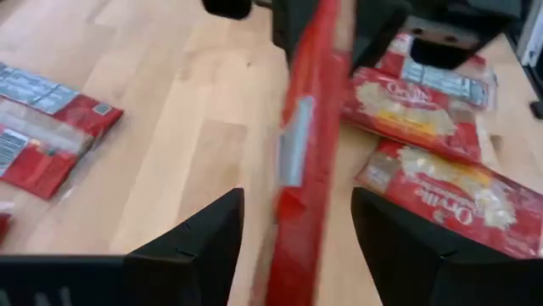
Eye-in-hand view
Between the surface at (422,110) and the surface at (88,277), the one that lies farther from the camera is the surface at (422,110).
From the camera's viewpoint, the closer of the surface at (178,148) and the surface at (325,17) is the surface at (325,17).
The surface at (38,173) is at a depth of 24 cm.
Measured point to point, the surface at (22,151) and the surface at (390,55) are 41 cm apart.
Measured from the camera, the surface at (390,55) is 35 cm away.
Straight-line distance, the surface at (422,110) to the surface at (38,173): 38 cm.
